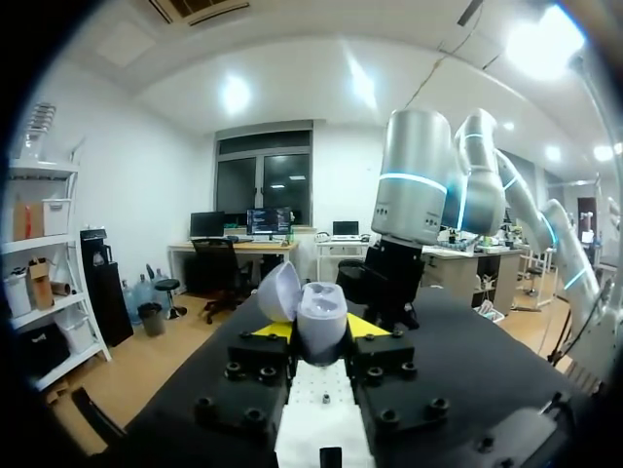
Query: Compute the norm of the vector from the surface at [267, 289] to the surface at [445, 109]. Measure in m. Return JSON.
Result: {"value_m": 2.990}
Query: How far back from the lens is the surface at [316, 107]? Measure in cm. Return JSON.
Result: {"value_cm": 231.2}
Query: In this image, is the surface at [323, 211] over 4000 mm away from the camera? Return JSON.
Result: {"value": false}
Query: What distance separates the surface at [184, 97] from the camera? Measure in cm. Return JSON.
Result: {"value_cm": 153.4}
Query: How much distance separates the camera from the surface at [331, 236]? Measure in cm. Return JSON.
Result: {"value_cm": 260.7}
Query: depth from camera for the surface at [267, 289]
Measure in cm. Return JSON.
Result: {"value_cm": 9.8}
